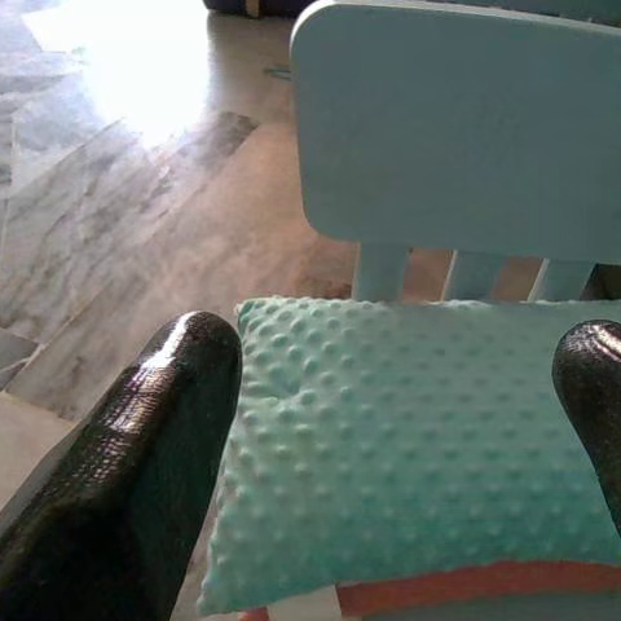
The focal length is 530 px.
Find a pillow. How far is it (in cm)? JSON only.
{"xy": [427, 439], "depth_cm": 37.5}
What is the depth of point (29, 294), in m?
0.974
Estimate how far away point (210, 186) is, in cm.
122.0
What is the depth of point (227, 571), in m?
0.352
